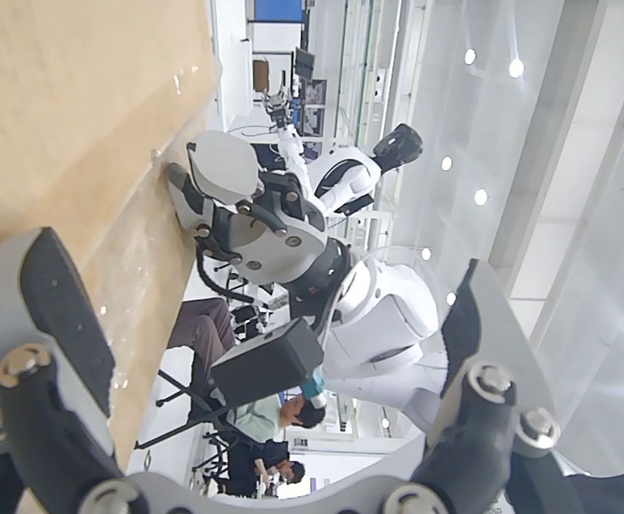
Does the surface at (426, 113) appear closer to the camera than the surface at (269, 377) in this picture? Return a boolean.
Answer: false
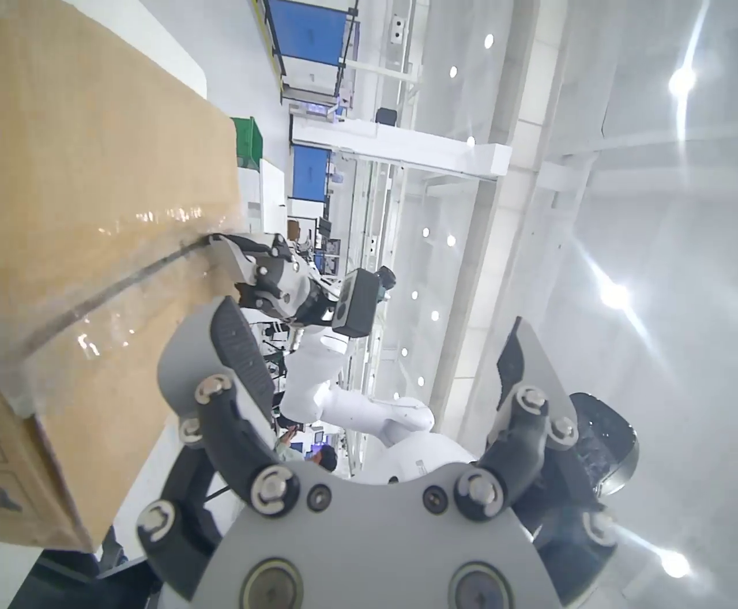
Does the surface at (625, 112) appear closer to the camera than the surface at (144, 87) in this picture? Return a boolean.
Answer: false
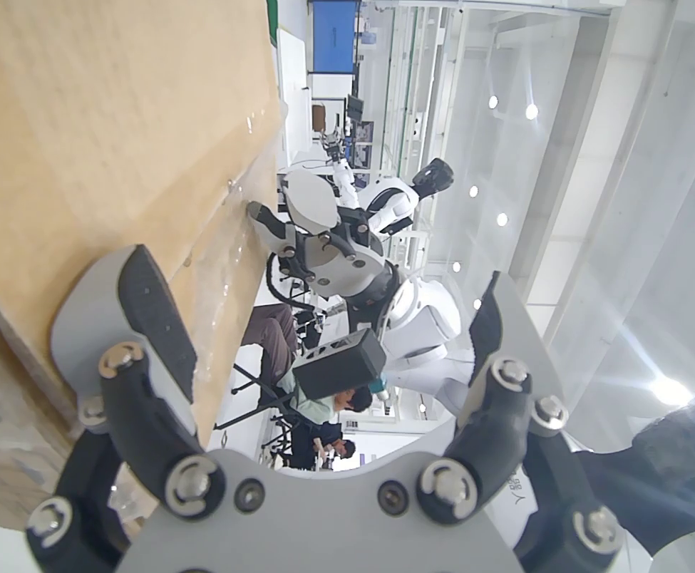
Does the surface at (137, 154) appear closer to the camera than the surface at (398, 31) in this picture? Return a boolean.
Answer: true
